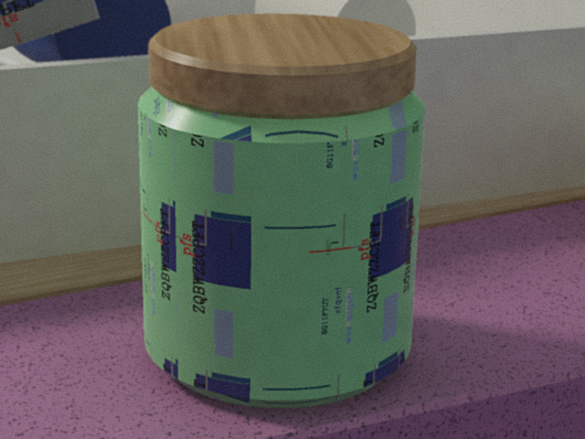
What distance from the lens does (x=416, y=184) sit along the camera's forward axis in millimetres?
362

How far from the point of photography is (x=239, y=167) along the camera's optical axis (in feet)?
1.09

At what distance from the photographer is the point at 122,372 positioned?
1.255ft

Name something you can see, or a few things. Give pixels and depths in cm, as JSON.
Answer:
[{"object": "jar", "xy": [280, 206], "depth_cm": 33.4}]

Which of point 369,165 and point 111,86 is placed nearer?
point 369,165

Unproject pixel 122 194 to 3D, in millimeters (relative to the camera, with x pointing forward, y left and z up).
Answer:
(471, 67, 10)

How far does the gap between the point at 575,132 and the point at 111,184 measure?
0.22 m

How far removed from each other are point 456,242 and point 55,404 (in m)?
0.20

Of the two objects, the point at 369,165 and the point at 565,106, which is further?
the point at 565,106

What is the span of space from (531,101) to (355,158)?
0.22 meters

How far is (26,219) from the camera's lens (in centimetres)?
45.8

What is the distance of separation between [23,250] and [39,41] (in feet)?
0.73

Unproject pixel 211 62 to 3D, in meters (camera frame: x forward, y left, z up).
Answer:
(0.330, 0.022, 0.043)

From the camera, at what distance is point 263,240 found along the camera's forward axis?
33.8 cm

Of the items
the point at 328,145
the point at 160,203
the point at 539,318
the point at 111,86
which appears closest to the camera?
the point at 328,145

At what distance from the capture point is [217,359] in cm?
35.5

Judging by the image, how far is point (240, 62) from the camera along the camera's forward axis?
1.079 ft

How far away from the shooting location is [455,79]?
51.4 centimetres
